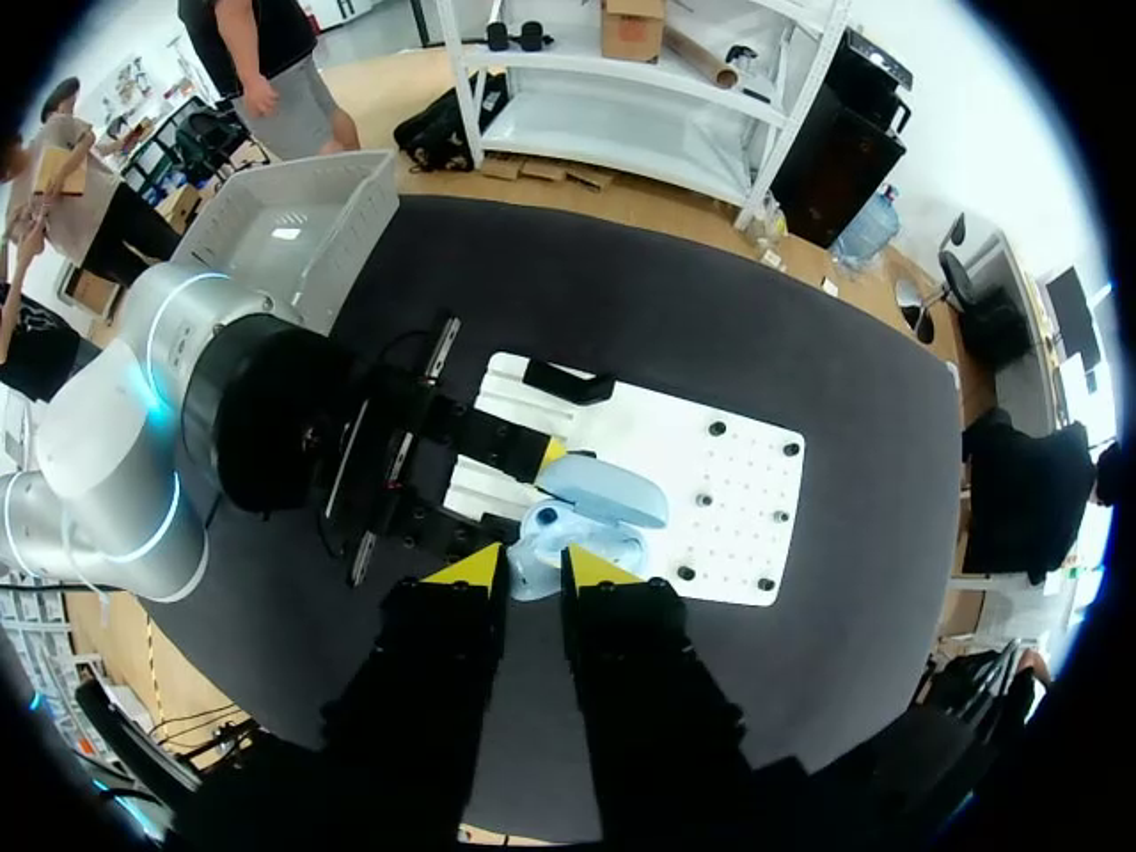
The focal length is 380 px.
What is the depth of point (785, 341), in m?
0.321
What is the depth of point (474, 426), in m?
0.150
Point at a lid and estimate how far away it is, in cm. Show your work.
Position in the image: (606, 492)
Opposite edges: (542, 471), (667, 513)
Span in pixels = √((667 - 542)² + (513 - 471)²) = 132 px
Physical span ≈ 4.5 cm
Depth = focal length × physical span / span in pixels = 380 × 4.5 / 132 = 13.0 cm
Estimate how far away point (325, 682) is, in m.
0.238
